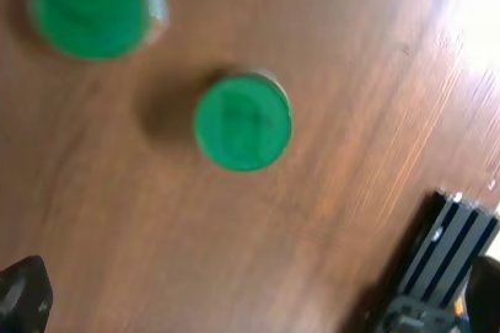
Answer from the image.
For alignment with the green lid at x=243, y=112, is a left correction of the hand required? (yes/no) yes
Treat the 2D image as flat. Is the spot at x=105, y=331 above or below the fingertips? below
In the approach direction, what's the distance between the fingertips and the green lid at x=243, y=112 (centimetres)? 17.6 centimetres
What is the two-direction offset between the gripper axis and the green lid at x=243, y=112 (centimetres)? 1.4 centimetres left and 2.8 centimetres down
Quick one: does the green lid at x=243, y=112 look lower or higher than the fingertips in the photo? higher
